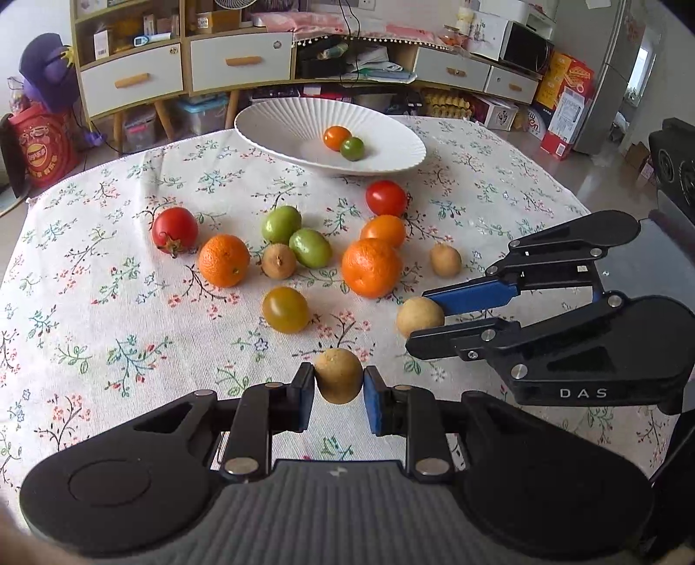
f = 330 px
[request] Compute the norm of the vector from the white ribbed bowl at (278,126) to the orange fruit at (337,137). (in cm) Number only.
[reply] 7.2
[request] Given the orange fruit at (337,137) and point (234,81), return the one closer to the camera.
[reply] orange fruit at (337,137)
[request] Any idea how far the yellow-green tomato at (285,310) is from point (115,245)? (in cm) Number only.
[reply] 18.1
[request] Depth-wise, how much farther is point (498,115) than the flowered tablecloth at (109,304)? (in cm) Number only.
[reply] 120.1
